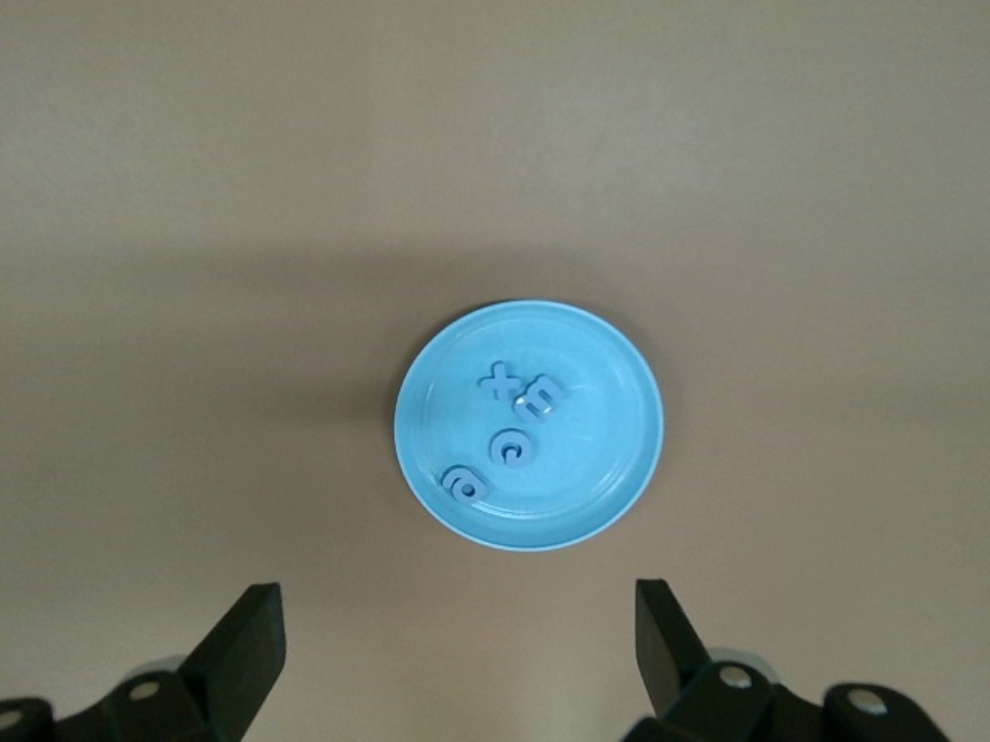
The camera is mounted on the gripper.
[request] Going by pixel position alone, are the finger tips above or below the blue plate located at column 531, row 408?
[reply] below
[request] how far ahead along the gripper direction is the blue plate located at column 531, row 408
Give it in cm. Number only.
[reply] 29.4
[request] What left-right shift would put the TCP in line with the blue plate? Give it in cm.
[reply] right by 3.9
